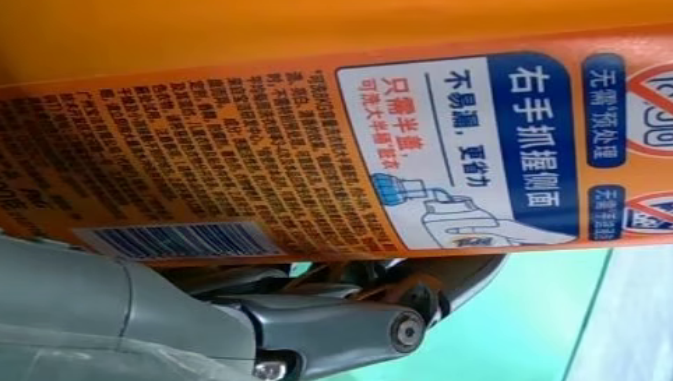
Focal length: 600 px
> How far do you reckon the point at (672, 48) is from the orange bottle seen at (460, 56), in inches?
They're about 1.2 inches apart.
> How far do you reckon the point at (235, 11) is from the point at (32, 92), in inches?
They're about 1.6 inches apart.
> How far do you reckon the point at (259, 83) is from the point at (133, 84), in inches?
They're about 0.9 inches apart.
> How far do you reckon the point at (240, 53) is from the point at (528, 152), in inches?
They're about 1.9 inches apart.
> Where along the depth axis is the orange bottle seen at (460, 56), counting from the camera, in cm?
8.8 centimetres from the camera.
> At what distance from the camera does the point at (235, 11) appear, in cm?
It's roughly 9.3 centimetres from the lens.
